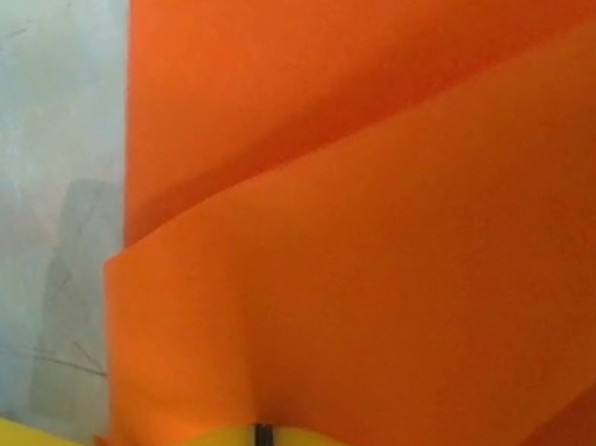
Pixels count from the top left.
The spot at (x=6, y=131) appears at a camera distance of 10.8 cm.
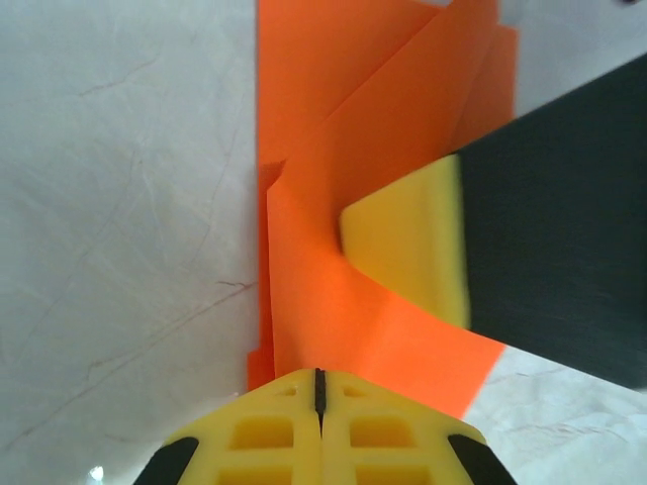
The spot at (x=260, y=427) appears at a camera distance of 7.2 cm.
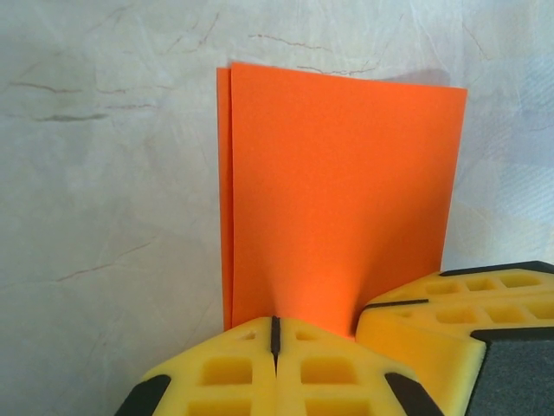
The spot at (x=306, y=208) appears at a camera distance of 9.2 cm.
